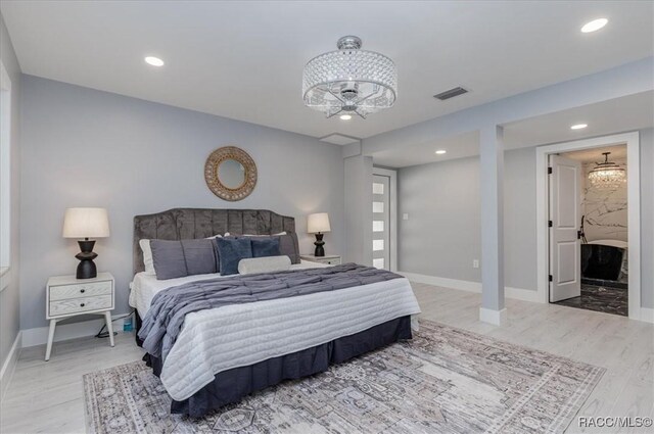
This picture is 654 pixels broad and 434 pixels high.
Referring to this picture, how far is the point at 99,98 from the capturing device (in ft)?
11.1

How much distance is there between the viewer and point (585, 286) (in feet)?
19.1

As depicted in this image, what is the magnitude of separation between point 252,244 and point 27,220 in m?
2.02

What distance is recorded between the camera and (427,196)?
20.1 feet

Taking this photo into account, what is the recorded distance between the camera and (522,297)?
192 inches

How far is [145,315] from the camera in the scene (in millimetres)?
2639

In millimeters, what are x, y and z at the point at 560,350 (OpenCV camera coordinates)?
(2077, 1191, 2945)

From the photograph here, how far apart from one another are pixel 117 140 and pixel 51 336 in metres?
1.94

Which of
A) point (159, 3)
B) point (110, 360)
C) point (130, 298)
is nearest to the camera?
point (159, 3)

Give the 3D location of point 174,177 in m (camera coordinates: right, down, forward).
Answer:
(-1.77, -0.46, 3.83)

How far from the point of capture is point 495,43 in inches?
97.6

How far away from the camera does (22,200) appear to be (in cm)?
299

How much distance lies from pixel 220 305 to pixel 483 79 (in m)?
2.99

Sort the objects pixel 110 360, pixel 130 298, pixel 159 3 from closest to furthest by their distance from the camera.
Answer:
pixel 159 3
pixel 110 360
pixel 130 298

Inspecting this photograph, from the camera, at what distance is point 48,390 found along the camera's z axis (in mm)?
2260

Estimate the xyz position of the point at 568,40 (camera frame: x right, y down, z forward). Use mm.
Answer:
(1769, -1294, 2424)

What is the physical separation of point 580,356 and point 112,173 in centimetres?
472

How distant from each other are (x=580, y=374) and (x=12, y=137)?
4690 mm

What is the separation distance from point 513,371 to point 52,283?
380 cm

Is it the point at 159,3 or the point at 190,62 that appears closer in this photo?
the point at 159,3

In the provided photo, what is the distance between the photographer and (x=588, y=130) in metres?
3.90

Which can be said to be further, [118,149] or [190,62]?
[118,149]

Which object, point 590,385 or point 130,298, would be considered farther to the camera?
point 130,298
